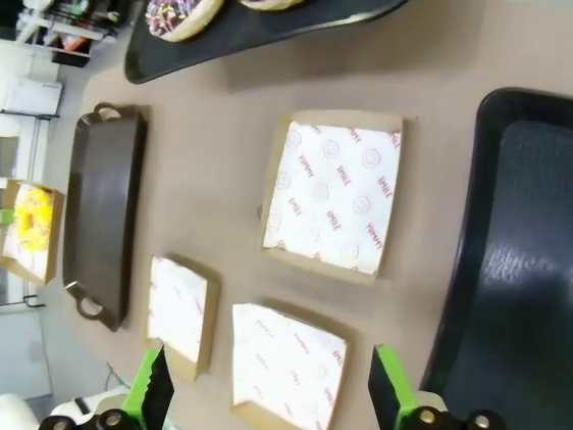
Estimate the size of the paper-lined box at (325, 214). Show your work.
True span ≈ 15.3 cm
Edge pixels: (316, 271), (343, 112)
Span in pixels = √((343 - 316)² + (271 - 112)²) = 161 px
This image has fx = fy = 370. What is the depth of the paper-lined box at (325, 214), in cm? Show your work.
Distance from the camera = focal length × true span / span in pixels = 370 × 15.3 / 161 = 35.2 cm
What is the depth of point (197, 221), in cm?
48.3
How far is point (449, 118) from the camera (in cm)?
27.6
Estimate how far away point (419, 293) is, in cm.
30.3
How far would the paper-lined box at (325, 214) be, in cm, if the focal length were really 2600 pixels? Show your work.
Distance from the camera = focal length × true span / span in pixels = 2600 × 15.3 / 161 = 247.1 cm
